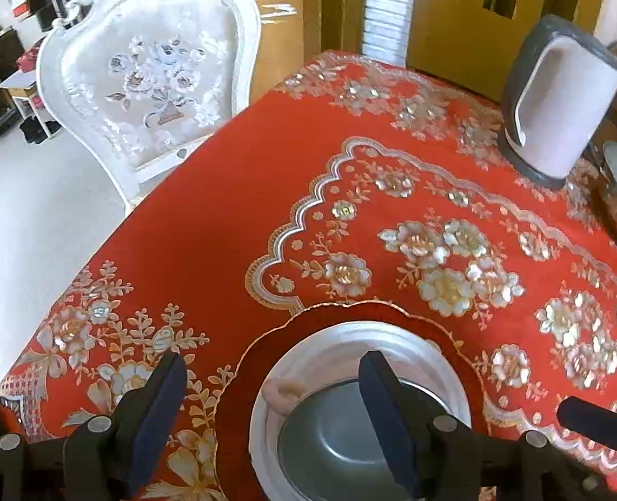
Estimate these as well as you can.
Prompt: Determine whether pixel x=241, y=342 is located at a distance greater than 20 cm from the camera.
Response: yes

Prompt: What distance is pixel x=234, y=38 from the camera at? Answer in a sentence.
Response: The distance between the lens and pixel x=234, y=38 is 62.8 cm.

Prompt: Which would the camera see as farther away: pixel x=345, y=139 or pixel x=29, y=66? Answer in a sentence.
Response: Of pixel x=345, y=139 and pixel x=29, y=66, the more remote from the camera is pixel x=29, y=66.

